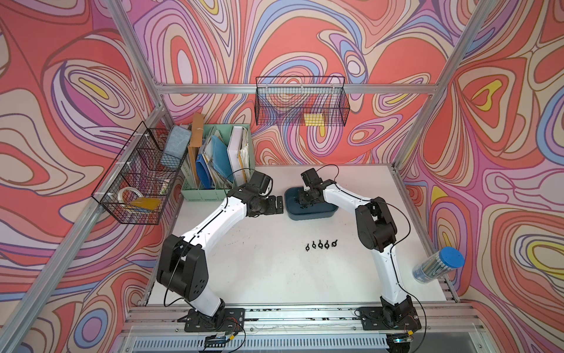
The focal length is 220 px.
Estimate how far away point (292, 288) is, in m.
0.828
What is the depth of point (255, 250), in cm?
92.1
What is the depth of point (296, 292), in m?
0.833
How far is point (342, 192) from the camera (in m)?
0.704
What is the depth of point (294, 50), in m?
0.836
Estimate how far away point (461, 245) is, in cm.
82.0
